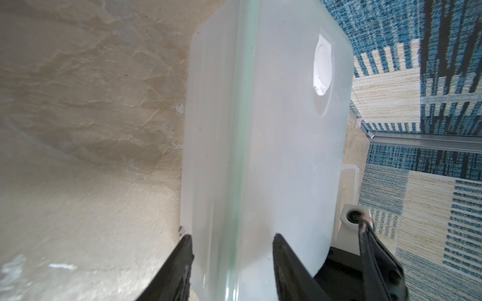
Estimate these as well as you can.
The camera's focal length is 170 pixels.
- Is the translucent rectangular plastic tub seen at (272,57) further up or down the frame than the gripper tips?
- The translucent rectangular plastic tub seen at (272,57) is further up in the frame.
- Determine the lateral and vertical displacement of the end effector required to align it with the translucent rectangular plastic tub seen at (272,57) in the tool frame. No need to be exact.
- The move is 0.02 m right and 0.09 m up.
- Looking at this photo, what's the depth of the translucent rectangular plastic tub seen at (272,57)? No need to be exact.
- 0.09 m.
